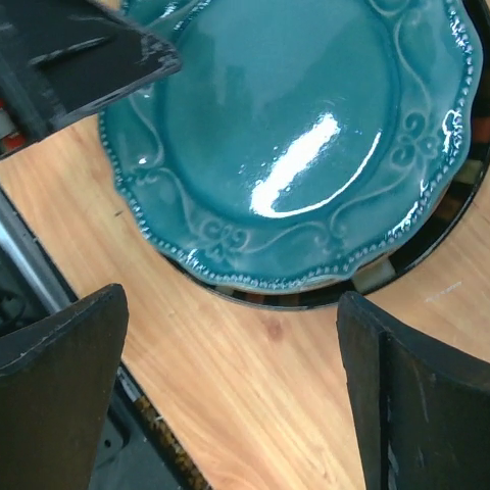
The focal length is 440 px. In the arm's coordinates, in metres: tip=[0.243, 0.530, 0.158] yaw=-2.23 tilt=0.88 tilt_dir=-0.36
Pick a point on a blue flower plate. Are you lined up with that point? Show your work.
Blue flower plate: pixel (286, 152)
Where the gripper would land, going straight down: (294, 268)
Offset right in the picture ≈ -0.006 m
Offset up in the picture ≈ 0.062 m
Picture right, in the arm's axes = (cos(yaw), sin(yaw)) = (cos(-2.23), sin(-2.23)) = (-0.612, -0.790)
Picture up, in the arm's axes = (-sin(yaw), cos(yaw)) = (0.790, -0.612)
Move = offset right × picture right + offset up × picture up = -0.006 × (-0.612, -0.790) + 0.062 × (0.790, -0.612) = (0.053, -0.033) m
New position = tip + move = (0.243, 0.530) + (0.053, -0.033) = (0.296, 0.497) m
Distance to move = √(0.053² + (-0.033)²) = 0.062 m
Lined up (within 0.02 m)? 0.062 ≥ 0.02, so no
